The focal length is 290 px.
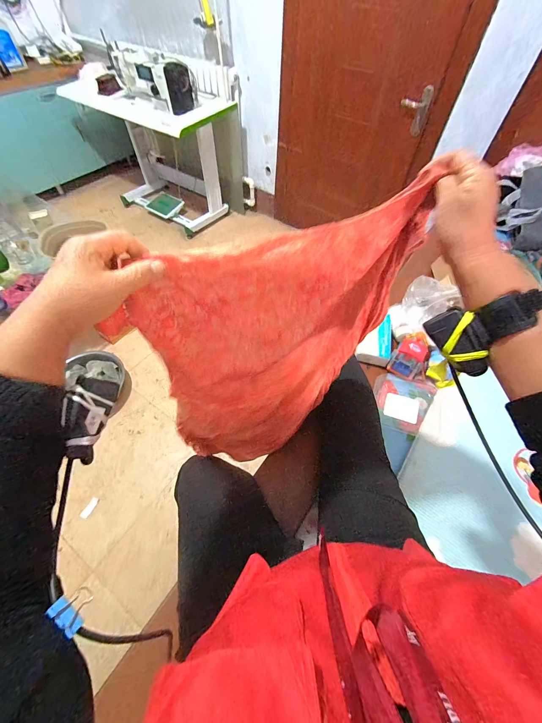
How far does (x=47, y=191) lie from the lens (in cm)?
209.6

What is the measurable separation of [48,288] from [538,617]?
427 mm

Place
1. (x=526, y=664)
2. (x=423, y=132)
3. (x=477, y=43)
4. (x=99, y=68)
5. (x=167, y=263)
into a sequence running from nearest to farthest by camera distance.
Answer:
(x=526, y=664) → (x=167, y=263) → (x=477, y=43) → (x=423, y=132) → (x=99, y=68)

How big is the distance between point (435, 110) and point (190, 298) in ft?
6.225

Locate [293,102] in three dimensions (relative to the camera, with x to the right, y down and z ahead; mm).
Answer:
(138, -1587, 1784)

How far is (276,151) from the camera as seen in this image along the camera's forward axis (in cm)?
203.1

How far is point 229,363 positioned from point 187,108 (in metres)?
2.007

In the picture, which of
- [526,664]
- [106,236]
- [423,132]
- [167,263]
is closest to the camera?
[526,664]

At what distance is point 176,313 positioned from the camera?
0.328 meters

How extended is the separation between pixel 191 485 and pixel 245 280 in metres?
0.439

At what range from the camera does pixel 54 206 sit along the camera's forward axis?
2.170 meters

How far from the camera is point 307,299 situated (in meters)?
0.365

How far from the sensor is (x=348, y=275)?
357 millimetres

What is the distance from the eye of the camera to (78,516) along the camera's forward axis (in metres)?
1.089

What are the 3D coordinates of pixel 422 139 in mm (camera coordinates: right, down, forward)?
(822, -1201, 1577)

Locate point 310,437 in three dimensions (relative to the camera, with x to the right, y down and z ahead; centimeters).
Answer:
(9.4, 18.0, 68.8)

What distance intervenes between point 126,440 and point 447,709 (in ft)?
4.416

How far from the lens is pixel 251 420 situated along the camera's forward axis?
523mm

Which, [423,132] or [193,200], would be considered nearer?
[423,132]

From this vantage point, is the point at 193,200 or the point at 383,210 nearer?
the point at 383,210

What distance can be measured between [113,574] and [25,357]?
1.156m

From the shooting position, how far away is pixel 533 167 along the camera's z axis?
4.341 feet

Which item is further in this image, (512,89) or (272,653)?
(512,89)
